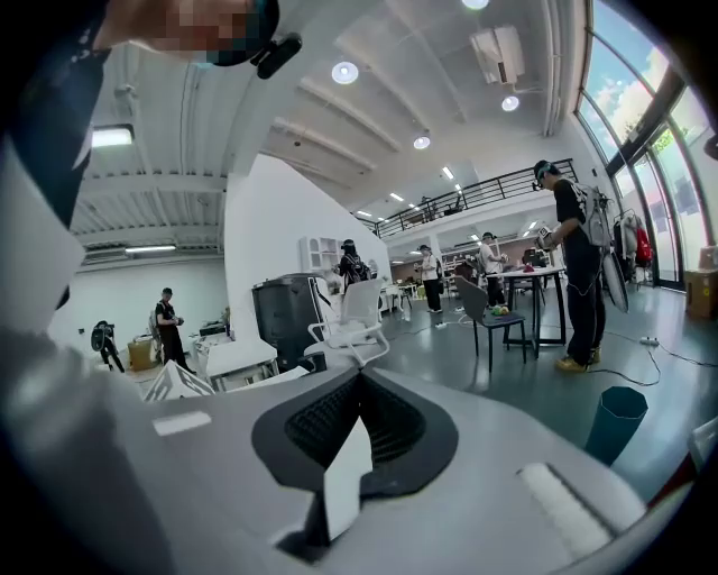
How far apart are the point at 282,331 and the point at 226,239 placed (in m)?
1.077

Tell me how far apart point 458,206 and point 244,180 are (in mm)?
5896

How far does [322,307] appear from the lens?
1.691 meters

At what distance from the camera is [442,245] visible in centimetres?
629.8

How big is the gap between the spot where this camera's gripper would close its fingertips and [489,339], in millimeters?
1418

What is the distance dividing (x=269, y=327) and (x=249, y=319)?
0.265 m

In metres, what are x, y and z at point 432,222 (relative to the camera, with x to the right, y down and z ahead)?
(2.387, -2.105, 5.359)

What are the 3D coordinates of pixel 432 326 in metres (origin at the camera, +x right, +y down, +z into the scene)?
(1.154, 0.690, 2.638)

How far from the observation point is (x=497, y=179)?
12.532 ft

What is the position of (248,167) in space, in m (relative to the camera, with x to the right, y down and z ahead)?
(-1.243, -1.271, 1.421)

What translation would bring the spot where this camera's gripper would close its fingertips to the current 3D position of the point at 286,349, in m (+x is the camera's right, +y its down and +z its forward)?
(-0.671, 0.531, 1.277)

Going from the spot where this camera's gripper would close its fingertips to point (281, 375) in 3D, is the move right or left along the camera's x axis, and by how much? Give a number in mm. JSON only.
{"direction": "left", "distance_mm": 384}

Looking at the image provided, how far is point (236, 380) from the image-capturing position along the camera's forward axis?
0.872 m

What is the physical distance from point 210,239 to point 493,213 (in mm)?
7621

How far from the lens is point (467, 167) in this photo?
5184 mm

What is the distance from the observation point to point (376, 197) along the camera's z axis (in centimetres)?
713.8

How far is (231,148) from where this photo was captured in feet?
4.211

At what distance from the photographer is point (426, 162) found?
210.60 inches

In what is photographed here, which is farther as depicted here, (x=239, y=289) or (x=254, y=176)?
(x=254, y=176)

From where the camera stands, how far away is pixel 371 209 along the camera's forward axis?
819.0 cm

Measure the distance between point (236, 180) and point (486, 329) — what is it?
11.685 ft

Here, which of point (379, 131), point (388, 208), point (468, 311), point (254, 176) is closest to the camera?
point (468, 311)

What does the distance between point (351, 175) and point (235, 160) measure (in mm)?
6620

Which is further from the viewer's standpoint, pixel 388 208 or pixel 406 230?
pixel 388 208

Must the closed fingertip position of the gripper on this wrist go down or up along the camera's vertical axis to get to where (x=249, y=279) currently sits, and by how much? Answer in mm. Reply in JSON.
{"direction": "up", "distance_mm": 108}

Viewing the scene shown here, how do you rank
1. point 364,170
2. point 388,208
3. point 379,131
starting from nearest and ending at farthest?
point 379,131 → point 364,170 → point 388,208

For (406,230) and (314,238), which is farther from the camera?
(406,230)
